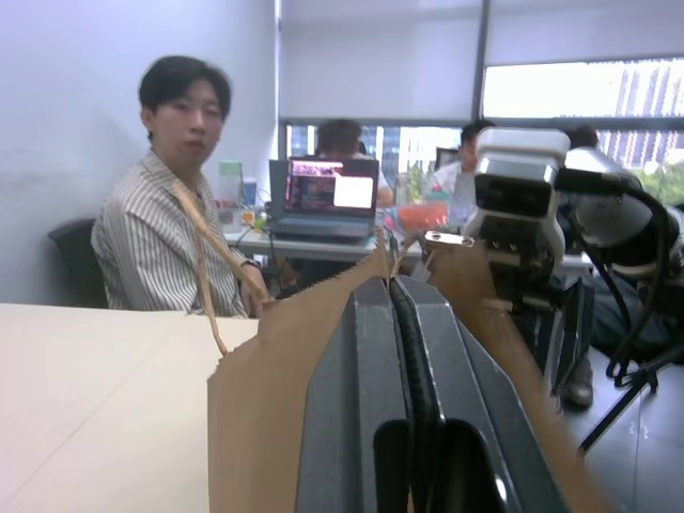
> In this picture, how far from the camera is the laptop seen at (321, 199)? (in cm) No need to be exact. Tell me briefly. Answer N/A if you can't see it.
136 cm.
> How far back from the lens is the surface at (521, 201)? (in cm) No need to be exact. Tell me briefly.
Roughly 22 cm.
